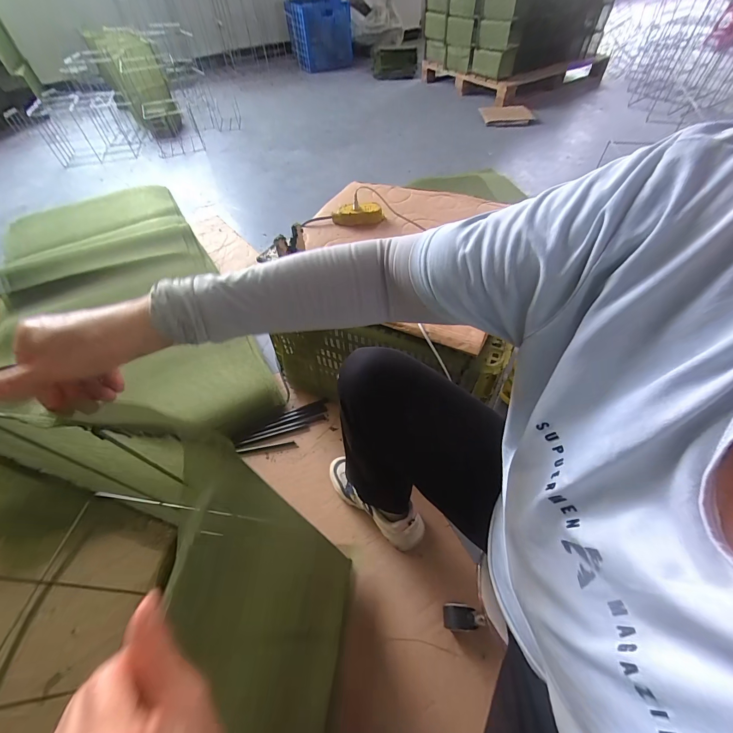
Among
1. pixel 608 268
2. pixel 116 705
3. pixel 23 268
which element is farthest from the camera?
pixel 23 268

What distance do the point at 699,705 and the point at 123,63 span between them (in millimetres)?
2898

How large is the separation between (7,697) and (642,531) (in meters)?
1.014

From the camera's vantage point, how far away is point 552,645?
0.825 ft

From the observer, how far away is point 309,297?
0.315 meters

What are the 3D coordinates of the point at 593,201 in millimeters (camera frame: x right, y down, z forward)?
(133, -97, 197)

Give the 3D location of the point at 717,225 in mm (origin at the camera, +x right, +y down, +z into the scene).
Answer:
(166, -67, 158)

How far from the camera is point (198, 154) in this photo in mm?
1971

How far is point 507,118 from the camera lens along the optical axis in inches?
88.71

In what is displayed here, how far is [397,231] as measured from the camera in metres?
0.919

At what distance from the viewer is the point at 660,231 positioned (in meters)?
0.172

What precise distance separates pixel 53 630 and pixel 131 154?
7.541 feet

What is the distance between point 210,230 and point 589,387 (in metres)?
1.667

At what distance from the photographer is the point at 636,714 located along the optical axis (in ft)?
0.621

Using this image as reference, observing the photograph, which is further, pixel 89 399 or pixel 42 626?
pixel 42 626

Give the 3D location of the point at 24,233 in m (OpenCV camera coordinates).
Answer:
(-1.473, -0.571, 1.444)

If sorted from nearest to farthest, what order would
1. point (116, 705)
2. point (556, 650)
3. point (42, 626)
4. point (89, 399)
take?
point (116, 705) < point (556, 650) < point (89, 399) < point (42, 626)

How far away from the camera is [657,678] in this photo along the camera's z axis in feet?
0.584

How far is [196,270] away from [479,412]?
3.766ft

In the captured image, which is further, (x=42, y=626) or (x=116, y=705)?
(x=42, y=626)

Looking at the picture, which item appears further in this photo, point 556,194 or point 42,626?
point 42,626

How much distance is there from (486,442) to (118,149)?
103.89 inches

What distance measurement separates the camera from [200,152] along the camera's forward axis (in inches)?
78.46
